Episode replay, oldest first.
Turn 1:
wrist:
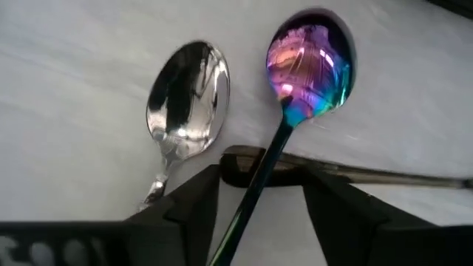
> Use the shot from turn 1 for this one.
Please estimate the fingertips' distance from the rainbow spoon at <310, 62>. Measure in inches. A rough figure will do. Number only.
2
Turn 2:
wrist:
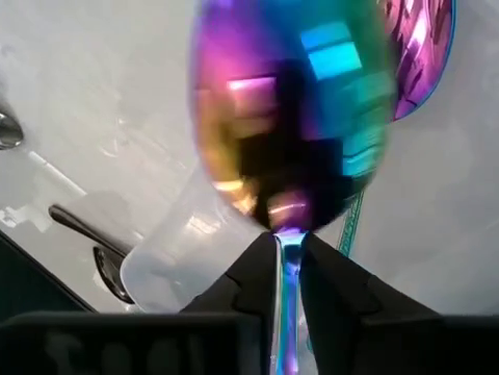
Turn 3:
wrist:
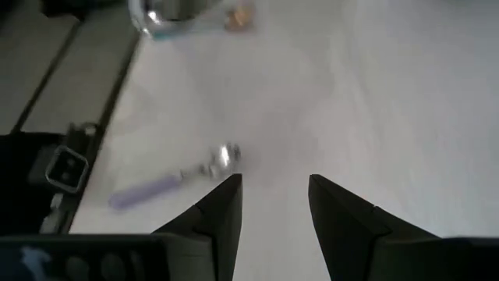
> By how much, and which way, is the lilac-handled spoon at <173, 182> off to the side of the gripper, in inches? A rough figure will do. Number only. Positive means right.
-4
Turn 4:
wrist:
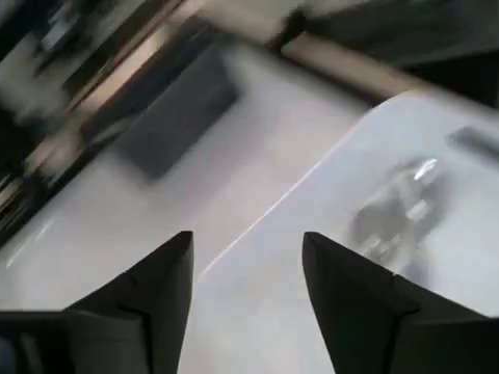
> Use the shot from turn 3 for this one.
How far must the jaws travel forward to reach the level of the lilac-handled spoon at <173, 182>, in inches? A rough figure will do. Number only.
6
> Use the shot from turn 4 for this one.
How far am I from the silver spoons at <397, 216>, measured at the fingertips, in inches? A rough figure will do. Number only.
8
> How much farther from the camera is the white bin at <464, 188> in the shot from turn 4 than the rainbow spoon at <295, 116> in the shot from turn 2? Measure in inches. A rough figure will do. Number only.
6
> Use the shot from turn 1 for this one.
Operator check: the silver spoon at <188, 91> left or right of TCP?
left
